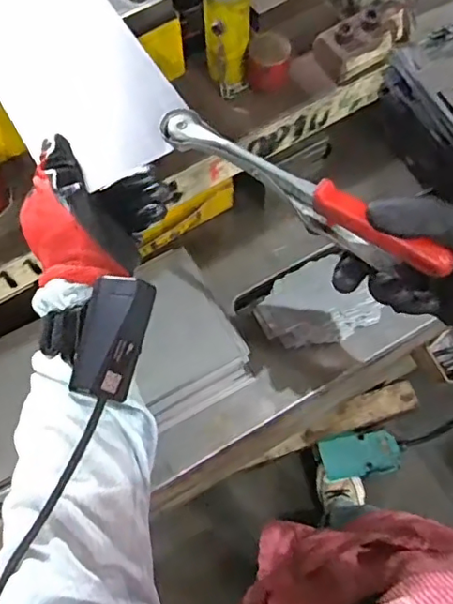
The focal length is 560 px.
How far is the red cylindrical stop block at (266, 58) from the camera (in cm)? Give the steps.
Edge pixels: (268, 31), (268, 92)
True size ≈ 5.7 cm
Size in pixels = 92 - 31 = 61 px
Depth = focal length × true size / size in pixels = 560 × 5.7 / 61 = 52.3 cm
